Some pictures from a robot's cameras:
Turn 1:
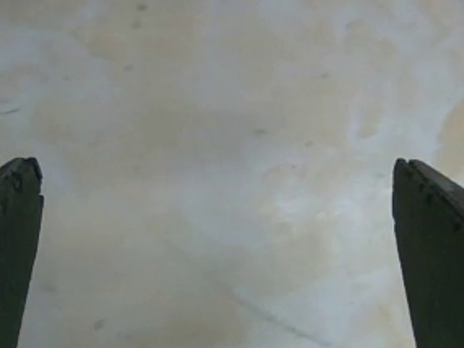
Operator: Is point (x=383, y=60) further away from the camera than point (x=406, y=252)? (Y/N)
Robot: Y
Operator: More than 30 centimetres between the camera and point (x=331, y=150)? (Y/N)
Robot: N
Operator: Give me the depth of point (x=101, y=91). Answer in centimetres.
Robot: 20.0 centimetres
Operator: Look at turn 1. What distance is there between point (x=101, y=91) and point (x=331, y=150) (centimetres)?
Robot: 7.1 centimetres
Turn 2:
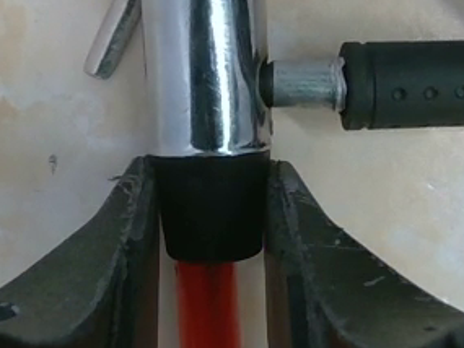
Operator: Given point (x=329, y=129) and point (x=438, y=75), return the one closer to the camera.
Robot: Point (x=438, y=75)
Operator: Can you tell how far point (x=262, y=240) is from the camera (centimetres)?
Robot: 14.4 centimetres
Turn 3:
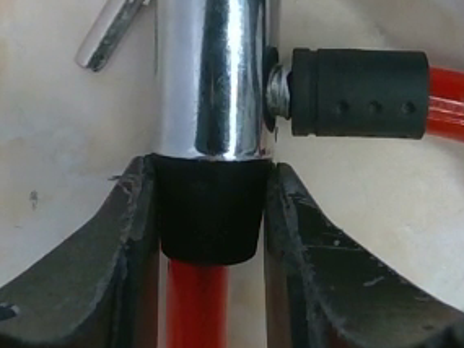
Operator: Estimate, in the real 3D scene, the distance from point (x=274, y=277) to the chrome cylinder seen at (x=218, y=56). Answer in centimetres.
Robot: 4.1 centimetres
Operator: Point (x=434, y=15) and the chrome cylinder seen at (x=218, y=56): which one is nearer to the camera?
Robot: The chrome cylinder seen at (x=218, y=56)
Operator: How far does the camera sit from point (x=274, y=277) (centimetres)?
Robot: 12.6 centimetres
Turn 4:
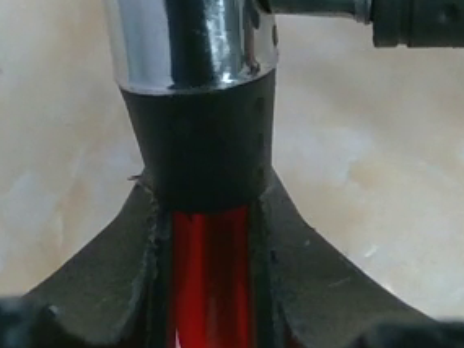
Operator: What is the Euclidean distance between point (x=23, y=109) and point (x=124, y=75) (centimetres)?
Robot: 10.0 centimetres
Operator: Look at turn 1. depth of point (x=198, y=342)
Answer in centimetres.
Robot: 21.2 centimetres
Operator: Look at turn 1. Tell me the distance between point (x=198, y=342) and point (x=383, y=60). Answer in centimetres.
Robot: 10.1 centimetres
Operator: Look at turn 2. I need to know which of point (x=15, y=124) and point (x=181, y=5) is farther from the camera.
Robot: Point (x=15, y=124)
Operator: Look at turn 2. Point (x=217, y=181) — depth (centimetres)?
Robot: 13.2 centimetres
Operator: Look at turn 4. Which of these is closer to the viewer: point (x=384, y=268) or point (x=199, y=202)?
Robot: Point (x=199, y=202)
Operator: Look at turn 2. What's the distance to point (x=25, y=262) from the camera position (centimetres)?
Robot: 15.6 centimetres
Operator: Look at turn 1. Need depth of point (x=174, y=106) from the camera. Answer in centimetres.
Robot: 20.5 centimetres
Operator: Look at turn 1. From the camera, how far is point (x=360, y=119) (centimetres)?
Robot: 21.7 centimetres
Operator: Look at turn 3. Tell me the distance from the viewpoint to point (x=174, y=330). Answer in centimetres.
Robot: 14.7 centimetres
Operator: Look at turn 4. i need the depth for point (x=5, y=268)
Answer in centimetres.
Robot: 19.7 centimetres
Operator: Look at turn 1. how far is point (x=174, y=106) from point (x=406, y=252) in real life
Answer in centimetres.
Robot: 8.8 centimetres
